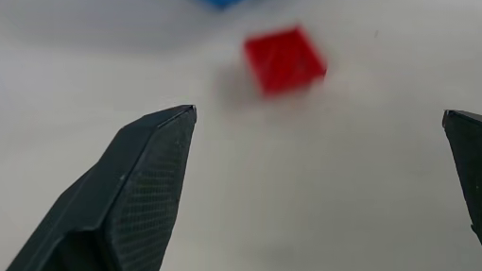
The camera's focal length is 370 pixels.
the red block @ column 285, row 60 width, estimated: 1.3 inches.
